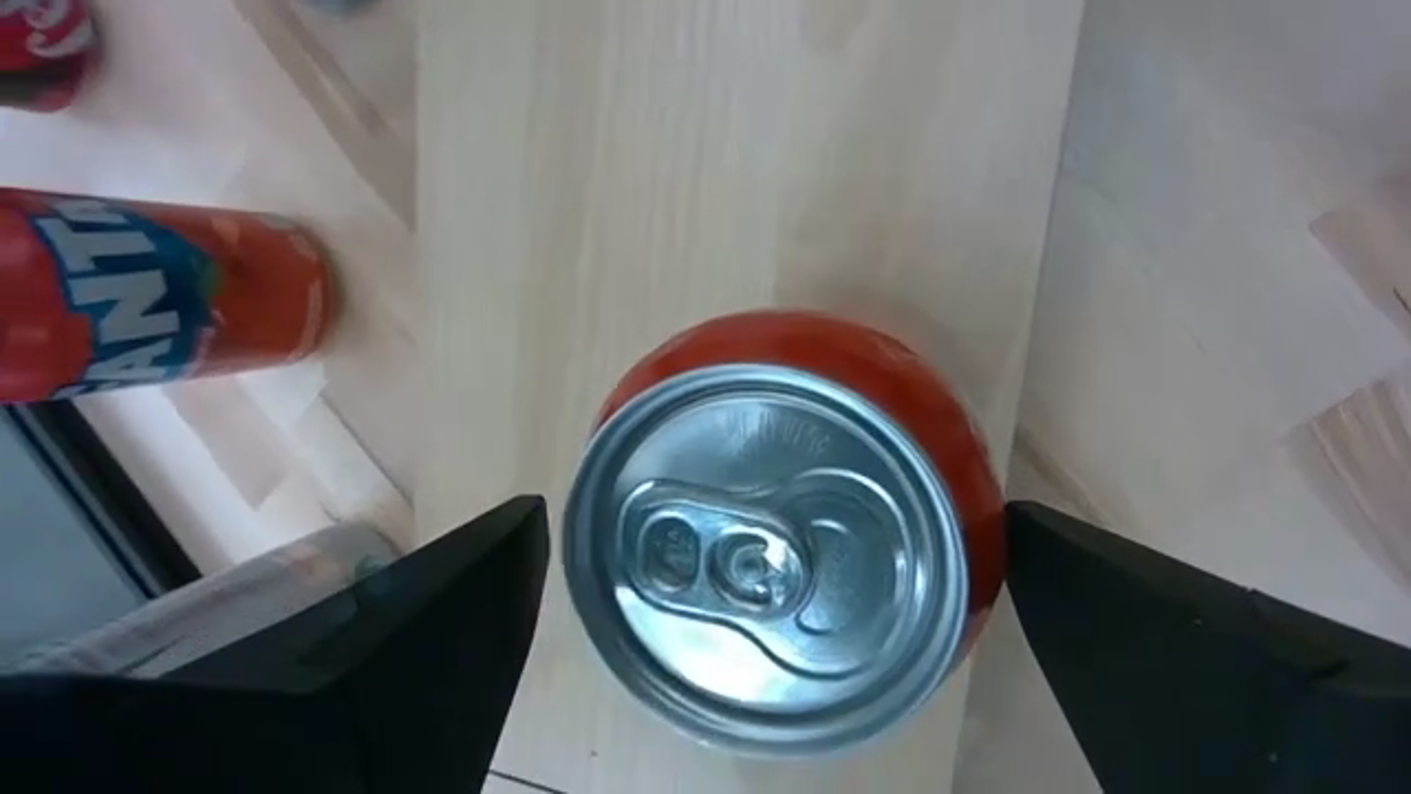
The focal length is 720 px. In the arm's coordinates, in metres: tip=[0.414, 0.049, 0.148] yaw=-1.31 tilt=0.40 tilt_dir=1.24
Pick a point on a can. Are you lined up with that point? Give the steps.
Can: pixel (785, 510)
Going straight down, the gripper lands at: (777, 528)
Error right in the picture: about 0.006 m
Error up in the picture: about 0.008 m
Picture right, in the arm's axes = (cos(yaw), sin(yaw)) = (cos(-1.31), sin(-1.31)) = (0.258, -0.966)
Picture up, in the arm's axes = (-sin(yaw), cos(yaw)) = (0.966, 0.258)
Move = error right * picture right + error up * picture up = 0.006 * (0.258, -0.966) + 0.008 * (0.966, 0.258) = (0.009, -0.004) m
Target = tip + move = (0.414, 0.049) + (0.009, -0.004) = (0.423, 0.045) m
Length of the move = sqrt(0.009^2 + (-0.004)^2) = 0.010 m
Lined up (within 0.02 m)? 0.010 < 0.02, so yes
